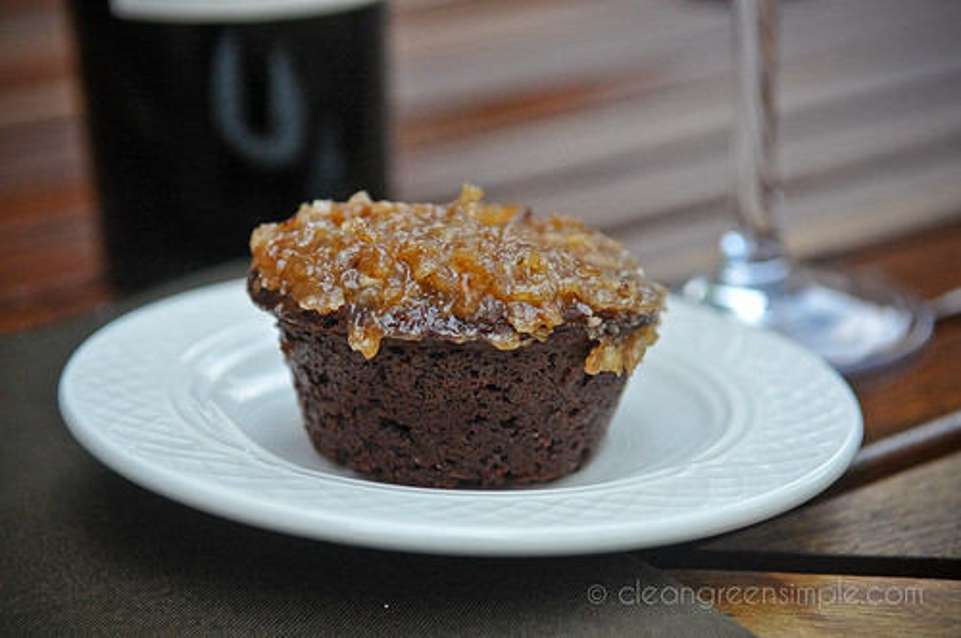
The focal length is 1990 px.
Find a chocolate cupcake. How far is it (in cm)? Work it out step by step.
Position in the image: (452, 337)
Edges: (252, 298), (637, 364)
Size in the image = √((637 − 252)² + (364 − 298)²) = 391 px
True size ≈ 7.8 cm
Depth = focal length × true size ÷ size in the image = 1990 × 7.8 ÷ 391 = 39.7 cm
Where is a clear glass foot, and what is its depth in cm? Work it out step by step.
Position in the image: (821, 310)
Edges: (692, 279), (929, 335)
Size in the image = √((929 − 692)² + (335 − 279)²) = 244 px
True size ≈ 6.4 cm
Depth = focal length × true size ÷ size in the image = 1990 × 6.4 ÷ 244 = 52.2 cm
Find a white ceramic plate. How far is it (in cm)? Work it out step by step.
Position in the image: (631, 494)
Edges: (66, 419), (850, 460)
Size in the image = √((850 − 66)² + (460 − 419)²) = 785 px
True size ≈ 15.6 cm
Depth = focal length × true size ÷ size in the image = 1990 × 15.6 ÷ 785 = 39.5 cm
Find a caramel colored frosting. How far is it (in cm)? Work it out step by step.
Position in the image: (458, 275)
Edges: (250, 248), (662, 302)
Size in the image = √((662 − 250)² + (302 − 248)²) = 416 px
True size ≈ 8.2 cm
Depth = focal length × true size ÷ size in the image = 1990 × 8.2 ÷ 416 = 39.2 cm
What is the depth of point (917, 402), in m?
0.459
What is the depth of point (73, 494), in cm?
39.7
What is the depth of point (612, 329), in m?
0.394
